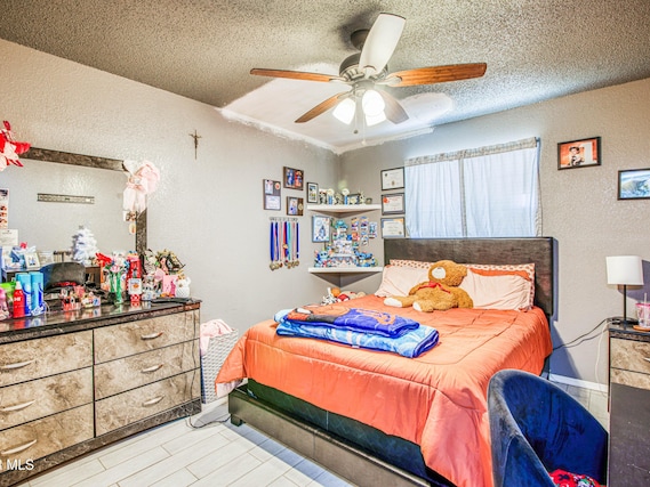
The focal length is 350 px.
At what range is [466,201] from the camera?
3764mm

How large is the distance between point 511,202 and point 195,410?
3.38 metres

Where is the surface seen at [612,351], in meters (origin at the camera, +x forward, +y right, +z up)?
(2.66, 2.16, -0.82)

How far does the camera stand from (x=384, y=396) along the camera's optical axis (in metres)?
1.70

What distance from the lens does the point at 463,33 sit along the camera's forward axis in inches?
86.0

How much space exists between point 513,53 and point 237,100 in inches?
87.4

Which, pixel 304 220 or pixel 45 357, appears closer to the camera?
pixel 45 357

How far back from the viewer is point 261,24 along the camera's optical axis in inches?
80.2

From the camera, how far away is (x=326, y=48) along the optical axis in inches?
90.0

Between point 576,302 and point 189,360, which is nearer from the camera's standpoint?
point 189,360

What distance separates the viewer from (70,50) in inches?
90.7

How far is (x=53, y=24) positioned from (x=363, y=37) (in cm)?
182

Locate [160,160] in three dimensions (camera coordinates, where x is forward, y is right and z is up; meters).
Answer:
(2.92, -1.38, 0.70)

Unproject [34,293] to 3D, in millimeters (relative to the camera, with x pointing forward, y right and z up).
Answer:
(2143, -1801, -312)

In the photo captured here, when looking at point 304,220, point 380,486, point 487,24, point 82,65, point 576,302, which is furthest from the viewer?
point 304,220

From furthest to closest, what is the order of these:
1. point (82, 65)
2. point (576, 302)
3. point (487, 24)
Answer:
point (576, 302)
point (82, 65)
point (487, 24)

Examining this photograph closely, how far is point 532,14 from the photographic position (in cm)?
199

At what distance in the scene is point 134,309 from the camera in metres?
2.34

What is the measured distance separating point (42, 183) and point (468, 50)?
3.01 metres

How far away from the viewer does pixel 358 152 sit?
469cm

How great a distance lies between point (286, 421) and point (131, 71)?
2.70 meters

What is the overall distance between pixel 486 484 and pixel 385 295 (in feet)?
7.75
